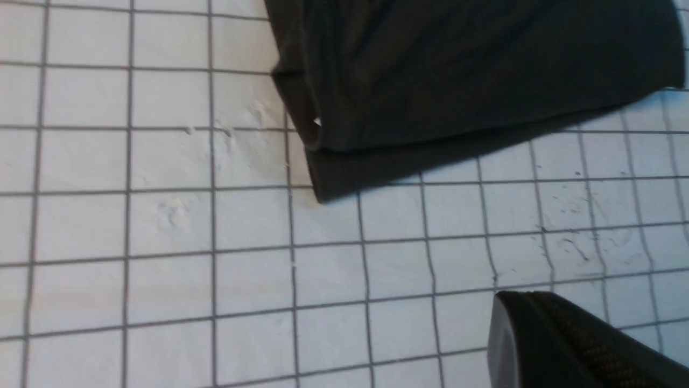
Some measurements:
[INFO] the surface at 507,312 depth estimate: 4.1 inches
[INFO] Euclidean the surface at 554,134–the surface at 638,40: 3.6 inches
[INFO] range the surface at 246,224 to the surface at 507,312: 8.7 inches
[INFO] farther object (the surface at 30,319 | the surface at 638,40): the surface at 638,40
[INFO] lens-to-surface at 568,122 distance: 15.3 inches
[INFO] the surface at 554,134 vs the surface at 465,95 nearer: the surface at 465,95
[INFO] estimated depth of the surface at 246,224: 11.9 inches
